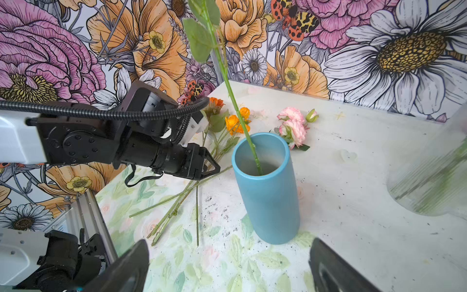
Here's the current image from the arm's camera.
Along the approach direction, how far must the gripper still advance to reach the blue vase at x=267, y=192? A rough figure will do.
The blue vase at x=267, y=192: 9 centimetres.

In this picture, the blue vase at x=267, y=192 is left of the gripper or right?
Right for the blue vase at x=267, y=192.

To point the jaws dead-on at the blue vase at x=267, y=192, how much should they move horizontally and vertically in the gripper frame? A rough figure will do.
Shift 5 centimetres to the right and 4 centimetres down.

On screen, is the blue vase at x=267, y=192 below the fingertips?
No.

